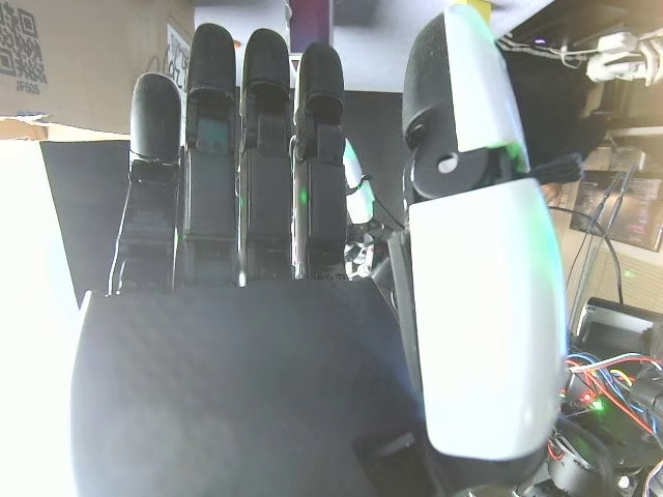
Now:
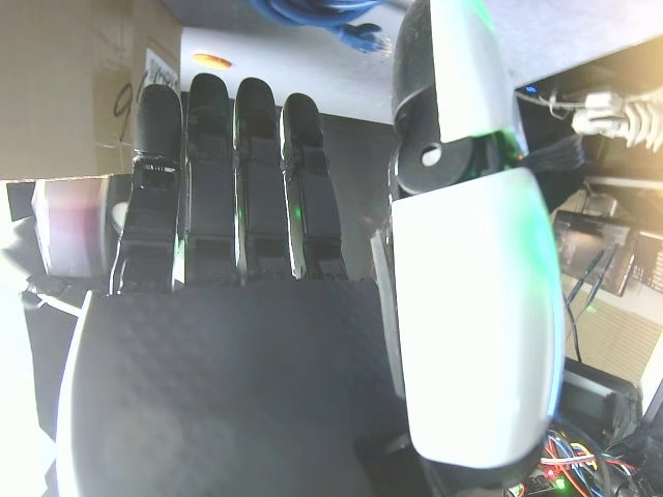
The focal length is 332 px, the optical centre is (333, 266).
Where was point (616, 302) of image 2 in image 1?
[652, 259]
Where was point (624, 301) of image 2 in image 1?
[660, 257]
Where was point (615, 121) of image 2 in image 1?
[632, 62]
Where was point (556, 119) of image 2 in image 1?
[569, 68]
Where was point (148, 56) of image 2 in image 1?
[169, 31]
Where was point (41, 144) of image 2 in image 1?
[94, 99]
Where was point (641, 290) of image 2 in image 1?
out of view
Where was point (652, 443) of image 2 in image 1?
out of view
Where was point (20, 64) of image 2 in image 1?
[73, 27]
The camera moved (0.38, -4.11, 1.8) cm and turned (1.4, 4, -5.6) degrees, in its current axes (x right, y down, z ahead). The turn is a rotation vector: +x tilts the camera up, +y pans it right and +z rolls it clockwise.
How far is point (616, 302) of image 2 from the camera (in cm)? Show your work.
Match in image 1: (652, 259)
Lens distortion: too large to triangulate
Depth ~ 187.0 cm
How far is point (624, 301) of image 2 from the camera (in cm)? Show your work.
Match in image 1: (660, 257)
Lens distortion: too large to triangulate
Depth ~ 181.3 cm
